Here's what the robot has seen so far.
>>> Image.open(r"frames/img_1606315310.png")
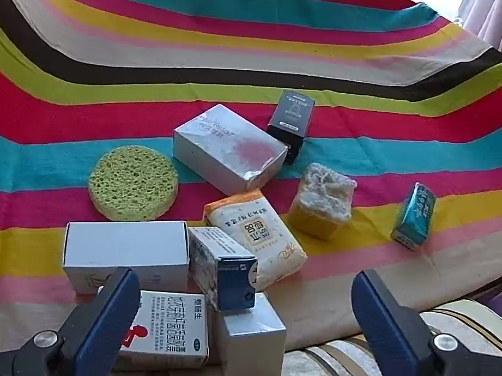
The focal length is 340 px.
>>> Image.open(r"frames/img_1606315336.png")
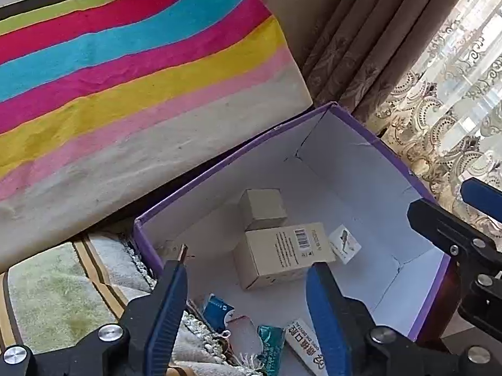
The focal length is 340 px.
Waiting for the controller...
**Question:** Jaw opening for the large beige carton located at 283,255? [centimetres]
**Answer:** 5.5

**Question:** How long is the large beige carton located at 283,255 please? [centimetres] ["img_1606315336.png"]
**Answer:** 10.6

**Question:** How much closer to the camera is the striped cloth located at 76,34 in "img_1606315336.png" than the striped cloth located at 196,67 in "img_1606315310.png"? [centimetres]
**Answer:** 10.5

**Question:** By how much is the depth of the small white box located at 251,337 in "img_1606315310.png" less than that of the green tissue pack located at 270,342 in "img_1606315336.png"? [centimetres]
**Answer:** 13.7

